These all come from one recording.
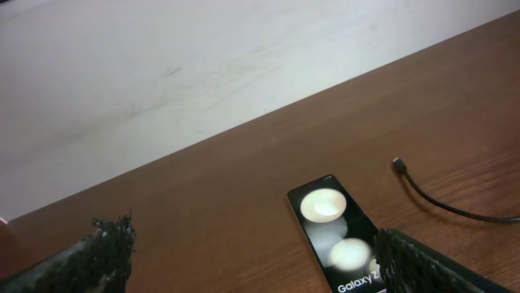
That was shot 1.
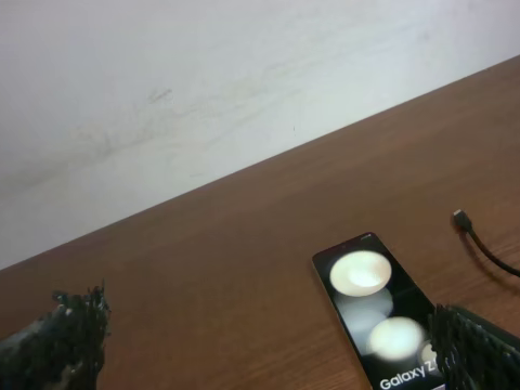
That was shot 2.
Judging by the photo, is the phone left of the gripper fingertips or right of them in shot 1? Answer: right
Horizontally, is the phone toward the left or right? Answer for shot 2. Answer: right
